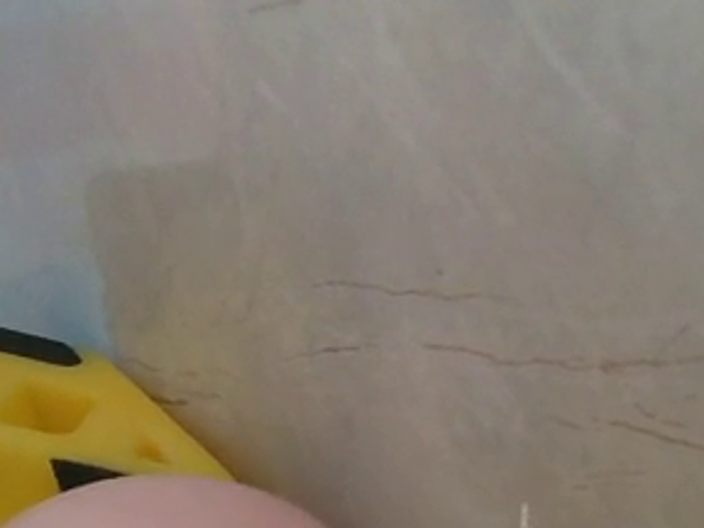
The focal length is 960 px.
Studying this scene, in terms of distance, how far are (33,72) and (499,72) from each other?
71 mm

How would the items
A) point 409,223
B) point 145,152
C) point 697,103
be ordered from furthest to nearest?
point 145,152 > point 409,223 > point 697,103

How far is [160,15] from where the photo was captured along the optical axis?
0.099 metres

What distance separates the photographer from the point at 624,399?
71 millimetres

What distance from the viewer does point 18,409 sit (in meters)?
0.115

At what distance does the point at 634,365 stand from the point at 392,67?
0.030 meters

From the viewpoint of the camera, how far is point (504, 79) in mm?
71

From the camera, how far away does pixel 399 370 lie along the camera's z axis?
8.9 centimetres

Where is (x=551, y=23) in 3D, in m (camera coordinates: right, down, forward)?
(0.014, -0.016, 0.067)

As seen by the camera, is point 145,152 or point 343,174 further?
point 145,152

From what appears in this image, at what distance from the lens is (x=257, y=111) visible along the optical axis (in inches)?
3.65

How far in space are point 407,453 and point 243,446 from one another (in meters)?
0.029

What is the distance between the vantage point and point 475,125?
7.4cm

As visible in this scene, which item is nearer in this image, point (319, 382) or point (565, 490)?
point (565, 490)

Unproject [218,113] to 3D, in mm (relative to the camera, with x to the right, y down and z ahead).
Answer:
(-13, -14, 97)

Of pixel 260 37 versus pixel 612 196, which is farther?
pixel 260 37

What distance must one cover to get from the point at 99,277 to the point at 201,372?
0.021 meters

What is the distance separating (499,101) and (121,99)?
0.052m

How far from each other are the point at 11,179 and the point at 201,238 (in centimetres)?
4.3

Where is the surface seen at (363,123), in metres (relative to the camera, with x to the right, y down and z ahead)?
(0.001, -0.012, 0.083)

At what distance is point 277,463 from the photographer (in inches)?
4.28

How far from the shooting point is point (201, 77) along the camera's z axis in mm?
97

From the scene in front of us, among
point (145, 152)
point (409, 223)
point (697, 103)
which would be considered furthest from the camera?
point (145, 152)
